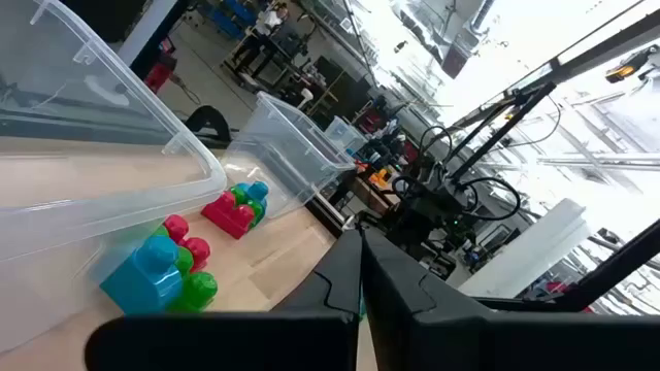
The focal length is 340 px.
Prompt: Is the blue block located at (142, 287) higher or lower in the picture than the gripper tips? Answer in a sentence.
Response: The blue block located at (142, 287) is lower in the picture.

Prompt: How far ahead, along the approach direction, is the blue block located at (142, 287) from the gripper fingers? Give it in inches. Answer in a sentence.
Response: Looking down the gripper's axis, the fingertips are behind the blue block located at (142, 287) by 4.5 inches.

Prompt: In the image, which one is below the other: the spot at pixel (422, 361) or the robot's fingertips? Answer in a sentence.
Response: The spot at pixel (422, 361) appears below the robot's fingertips in the image.

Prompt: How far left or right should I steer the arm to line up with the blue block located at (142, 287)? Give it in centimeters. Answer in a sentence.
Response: Laterally, the blue block located at (142, 287) lies away from the gripper tips by 15.4 centimeters left.

